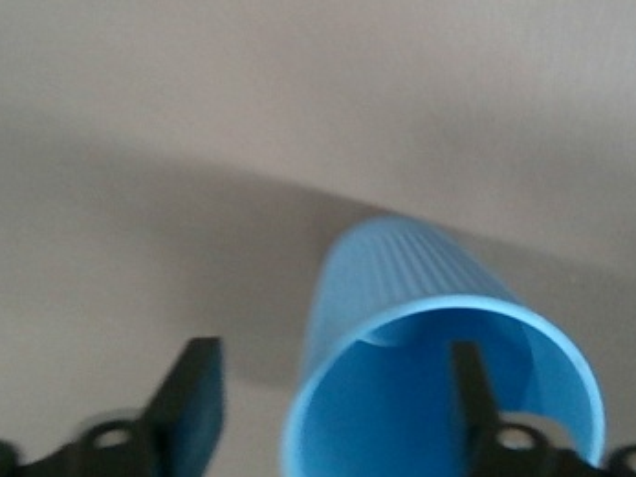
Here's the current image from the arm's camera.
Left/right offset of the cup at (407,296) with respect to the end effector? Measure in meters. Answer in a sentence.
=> The lateral shift required before the jaws line up with the cup at (407,296) is 0.018 meters right.
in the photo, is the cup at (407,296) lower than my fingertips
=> No.
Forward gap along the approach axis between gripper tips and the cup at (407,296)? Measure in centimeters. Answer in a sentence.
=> The forward offset of the cup at (407,296) from the gripper's fingertips along the gripper's pointing direction is 1.1 centimeters.
